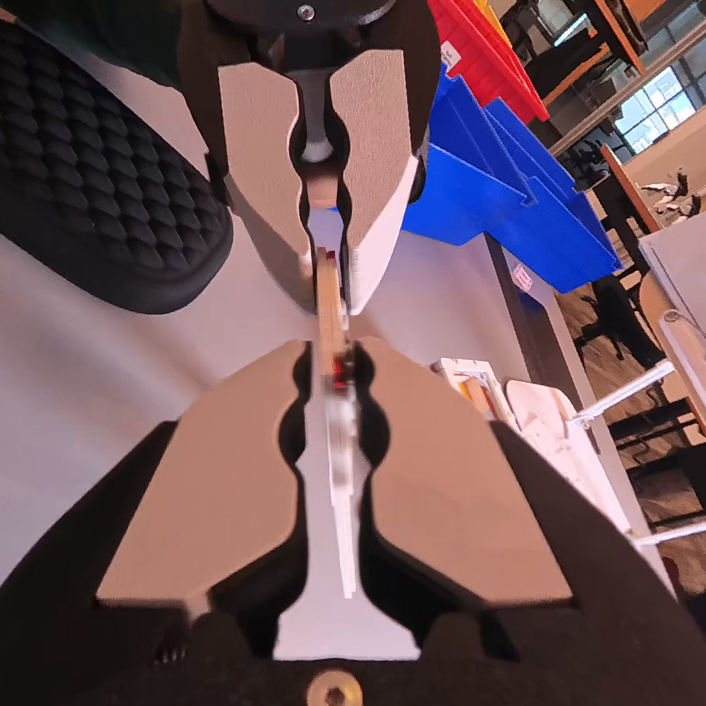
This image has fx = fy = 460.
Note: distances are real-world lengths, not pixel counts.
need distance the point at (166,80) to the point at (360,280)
21 centimetres
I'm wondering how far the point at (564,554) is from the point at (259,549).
5 centimetres
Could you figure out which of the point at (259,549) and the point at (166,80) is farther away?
the point at (166,80)
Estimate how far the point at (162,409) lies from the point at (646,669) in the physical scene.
22 centimetres
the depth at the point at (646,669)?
6 centimetres
